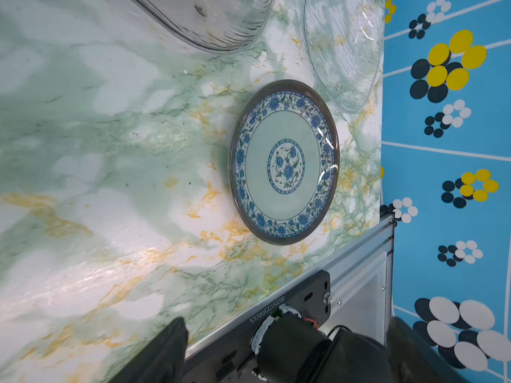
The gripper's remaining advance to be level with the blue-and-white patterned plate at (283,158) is 177 mm.
